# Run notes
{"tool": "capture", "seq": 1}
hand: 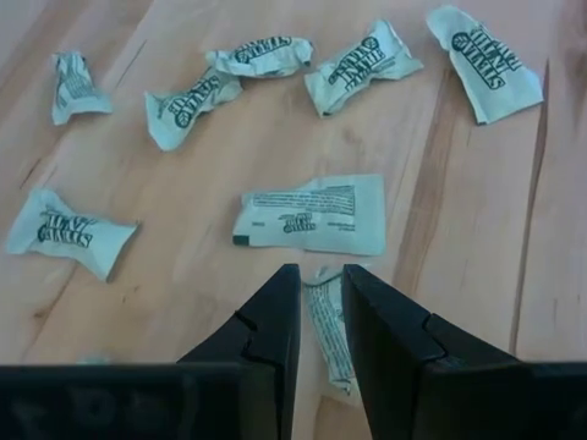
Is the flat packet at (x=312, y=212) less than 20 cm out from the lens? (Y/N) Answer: Y.
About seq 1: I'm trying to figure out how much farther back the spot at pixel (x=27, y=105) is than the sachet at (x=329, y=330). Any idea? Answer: Around 8.1 cm deeper.
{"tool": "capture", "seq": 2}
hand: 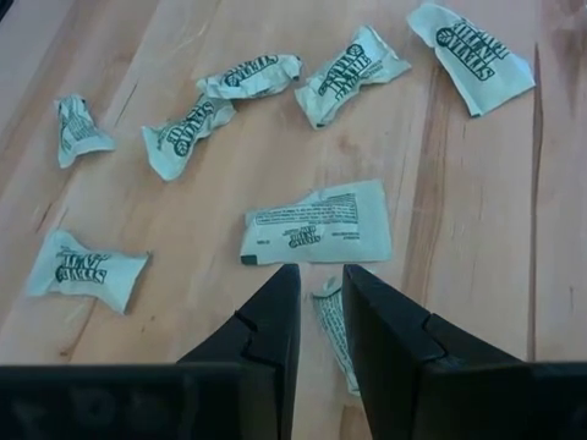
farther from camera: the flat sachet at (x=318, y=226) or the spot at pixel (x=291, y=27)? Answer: Farther: the spot at pixel (x=291, y=27)
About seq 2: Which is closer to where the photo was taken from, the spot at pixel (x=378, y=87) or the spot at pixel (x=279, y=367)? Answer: That's the spot at pixel (x=279, y=367).
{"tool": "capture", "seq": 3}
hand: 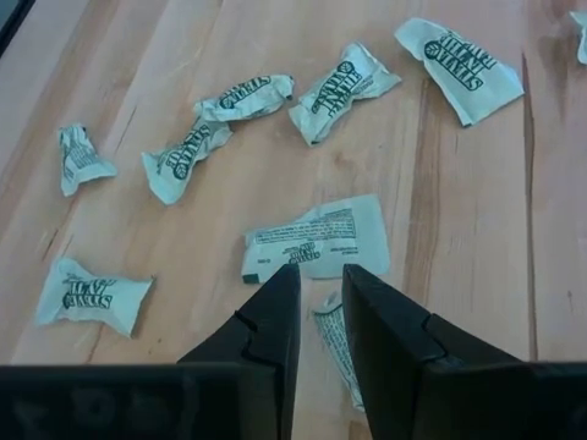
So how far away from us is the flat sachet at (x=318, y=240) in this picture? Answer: 16.7 cm or so.
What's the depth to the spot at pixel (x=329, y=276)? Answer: Looks like 16.4 cm.
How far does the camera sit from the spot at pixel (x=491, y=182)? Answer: 16.3 cm.
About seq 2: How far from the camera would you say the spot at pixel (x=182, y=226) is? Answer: The depth is 18.5 cm.
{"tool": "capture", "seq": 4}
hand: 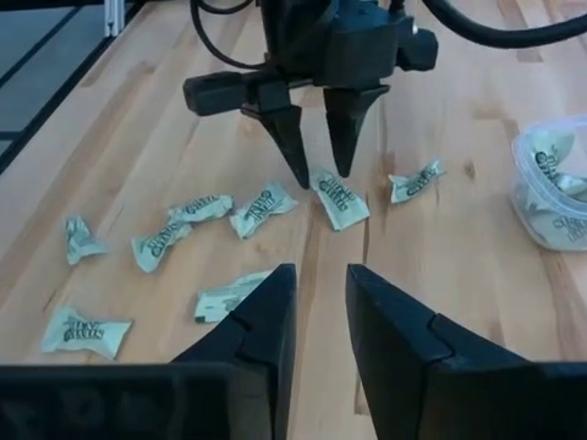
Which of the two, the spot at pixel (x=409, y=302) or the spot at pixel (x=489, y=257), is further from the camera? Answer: Probably the spot at pixel (x=489, y=257).
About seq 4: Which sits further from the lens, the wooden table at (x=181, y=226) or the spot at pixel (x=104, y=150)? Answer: The spot at pixel (x=104, y=150) is farther.
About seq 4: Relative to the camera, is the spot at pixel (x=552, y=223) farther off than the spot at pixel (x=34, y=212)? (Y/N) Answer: N.
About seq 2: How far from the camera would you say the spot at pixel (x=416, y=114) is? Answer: I'd estimate 18.1 cm.
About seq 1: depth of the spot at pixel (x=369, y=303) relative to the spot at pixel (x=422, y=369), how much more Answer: Roughly 2.2 cm farther from the camera.
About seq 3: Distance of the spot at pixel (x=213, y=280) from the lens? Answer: Around 17.8 cm.
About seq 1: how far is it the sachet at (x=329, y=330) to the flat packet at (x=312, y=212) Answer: approx 4.8 cm
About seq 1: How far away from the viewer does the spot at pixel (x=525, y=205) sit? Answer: Roughly 15.7 cm.
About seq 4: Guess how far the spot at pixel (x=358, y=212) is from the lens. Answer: 31.1 cm, roughly.
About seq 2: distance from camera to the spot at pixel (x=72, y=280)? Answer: Estimated at 17.8 cm.
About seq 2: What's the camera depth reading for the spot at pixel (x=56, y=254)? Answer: It's 18.7 cm away.
